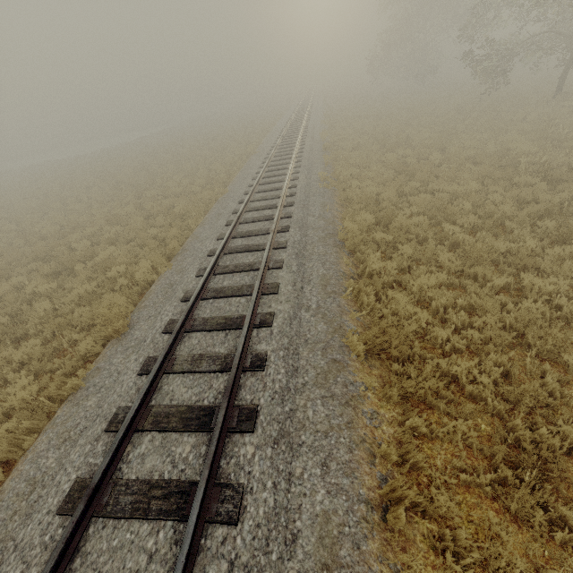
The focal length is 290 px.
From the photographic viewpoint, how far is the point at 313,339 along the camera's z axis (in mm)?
5656

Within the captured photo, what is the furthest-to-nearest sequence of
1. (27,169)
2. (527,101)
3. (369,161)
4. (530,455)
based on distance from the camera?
(27,169)
(527,101)
(369,161)
(530,455)

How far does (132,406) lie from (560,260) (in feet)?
30.1

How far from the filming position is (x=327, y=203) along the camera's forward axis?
11.1m

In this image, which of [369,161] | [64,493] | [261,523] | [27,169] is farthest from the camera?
[27,169]

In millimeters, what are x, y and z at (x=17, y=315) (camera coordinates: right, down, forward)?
(-8591, 929, 9148)

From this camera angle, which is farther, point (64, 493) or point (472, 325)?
point (472, 325)

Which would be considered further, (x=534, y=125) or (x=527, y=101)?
(x=527, y=101)

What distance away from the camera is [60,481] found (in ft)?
13.7

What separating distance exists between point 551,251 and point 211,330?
8054mm

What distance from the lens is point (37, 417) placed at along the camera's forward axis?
18.9 ft

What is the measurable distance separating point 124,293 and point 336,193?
8872mm

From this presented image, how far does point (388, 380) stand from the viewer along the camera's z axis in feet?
17.0

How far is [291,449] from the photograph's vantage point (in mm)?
4066

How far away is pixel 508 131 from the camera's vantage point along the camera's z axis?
15.3 m

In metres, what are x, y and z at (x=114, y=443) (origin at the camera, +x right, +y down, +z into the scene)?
(-2.53, 2.31, 4.21)

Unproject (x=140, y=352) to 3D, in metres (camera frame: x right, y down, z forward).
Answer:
(-3.10, 1.39, 6.06)

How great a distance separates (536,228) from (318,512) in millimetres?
8872

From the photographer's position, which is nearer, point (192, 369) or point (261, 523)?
point (261, 523)
